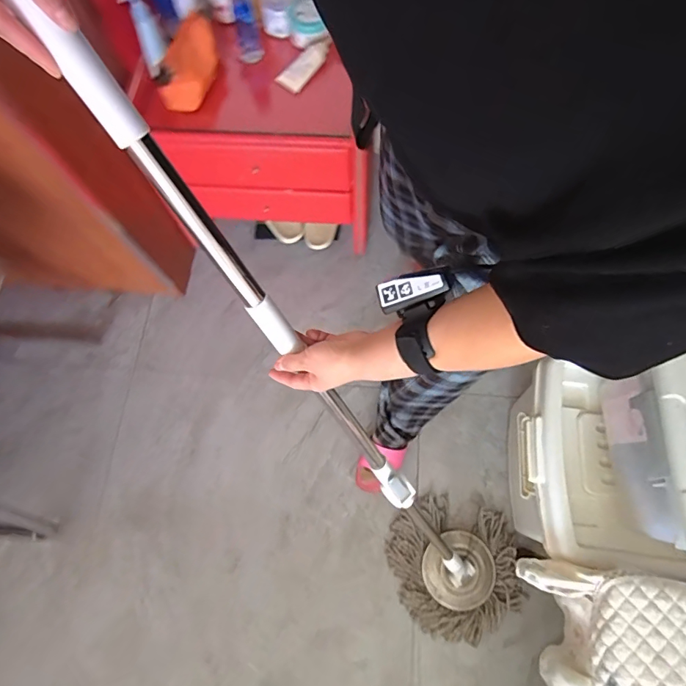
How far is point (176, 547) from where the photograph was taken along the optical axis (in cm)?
106.9

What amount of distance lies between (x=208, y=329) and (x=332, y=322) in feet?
1.179

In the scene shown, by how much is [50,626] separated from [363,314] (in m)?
1.095

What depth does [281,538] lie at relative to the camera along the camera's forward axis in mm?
1076

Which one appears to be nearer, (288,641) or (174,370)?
(288,641)

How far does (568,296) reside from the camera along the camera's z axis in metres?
0.263

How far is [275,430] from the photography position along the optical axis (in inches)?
46.31

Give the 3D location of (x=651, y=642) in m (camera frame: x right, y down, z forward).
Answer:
(0.428, 0.415, 0.634)

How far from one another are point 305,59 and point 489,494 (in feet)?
3.517

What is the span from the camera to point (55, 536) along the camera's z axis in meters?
1.102

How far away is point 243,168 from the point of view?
100.7 cm

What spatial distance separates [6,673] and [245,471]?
27.21 inches

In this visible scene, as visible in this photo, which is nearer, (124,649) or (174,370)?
(124,649)

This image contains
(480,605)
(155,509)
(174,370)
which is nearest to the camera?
(480,605)

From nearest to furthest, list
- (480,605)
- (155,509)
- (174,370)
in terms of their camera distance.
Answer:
(480,605)
(155,509)
(174,370)

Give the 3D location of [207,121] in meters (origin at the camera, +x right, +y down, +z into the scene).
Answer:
(-0.315, -0.513, 1.025)

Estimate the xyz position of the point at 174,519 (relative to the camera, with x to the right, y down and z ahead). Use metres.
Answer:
(-0.414, 0.432, 1.093)

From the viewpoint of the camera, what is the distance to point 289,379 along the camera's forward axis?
1.771 feet

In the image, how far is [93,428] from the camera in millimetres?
1206

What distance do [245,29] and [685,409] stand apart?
1.062 meters

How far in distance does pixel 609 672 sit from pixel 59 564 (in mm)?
1158

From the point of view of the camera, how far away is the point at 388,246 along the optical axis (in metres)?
1.327

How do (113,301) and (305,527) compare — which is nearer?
(305,527)
